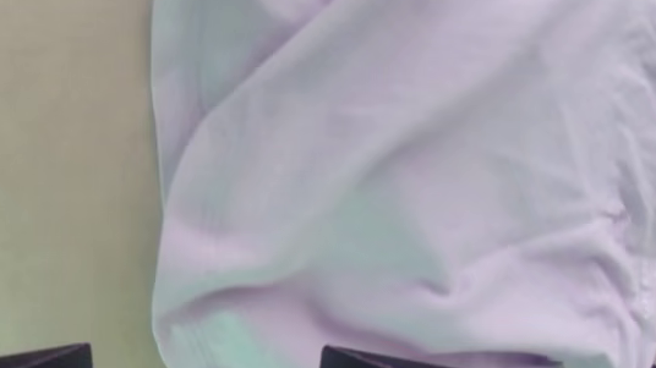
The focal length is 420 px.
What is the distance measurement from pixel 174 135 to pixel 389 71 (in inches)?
3.80

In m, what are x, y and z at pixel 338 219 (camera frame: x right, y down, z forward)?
(0.004, 0.014, 0.175)

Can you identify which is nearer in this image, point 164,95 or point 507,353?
point 164,95

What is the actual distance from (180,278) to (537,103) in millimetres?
216

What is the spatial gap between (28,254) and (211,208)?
72mm

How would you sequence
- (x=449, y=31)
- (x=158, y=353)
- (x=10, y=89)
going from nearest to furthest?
(x=10, y=89)
(x=158, y=353)
(x=449, y=31)

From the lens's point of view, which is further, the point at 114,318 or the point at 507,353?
the point at 507,353

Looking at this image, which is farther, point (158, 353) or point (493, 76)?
point (493, 76)

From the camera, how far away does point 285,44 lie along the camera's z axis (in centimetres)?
16.2

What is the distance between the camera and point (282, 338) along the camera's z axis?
0.561 feet

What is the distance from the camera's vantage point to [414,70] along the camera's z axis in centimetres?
18.7

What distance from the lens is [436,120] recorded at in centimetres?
19.0

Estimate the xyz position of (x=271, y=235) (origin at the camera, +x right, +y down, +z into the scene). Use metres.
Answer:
(-0.022, 0.020, 0.163)

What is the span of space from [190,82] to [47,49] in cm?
5.5

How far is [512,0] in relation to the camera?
0.219m

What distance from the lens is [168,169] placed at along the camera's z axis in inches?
5.78

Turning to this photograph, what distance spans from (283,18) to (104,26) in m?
0.070

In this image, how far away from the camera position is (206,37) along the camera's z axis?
5.89 inches

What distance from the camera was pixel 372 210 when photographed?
0.180 meters

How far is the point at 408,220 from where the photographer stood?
18.6cm

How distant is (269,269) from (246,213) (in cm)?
2.4

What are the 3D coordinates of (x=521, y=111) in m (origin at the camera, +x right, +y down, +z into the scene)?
(0.113, -0.044, 0.223)

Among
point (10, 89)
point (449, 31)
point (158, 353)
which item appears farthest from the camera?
point (449, 31)
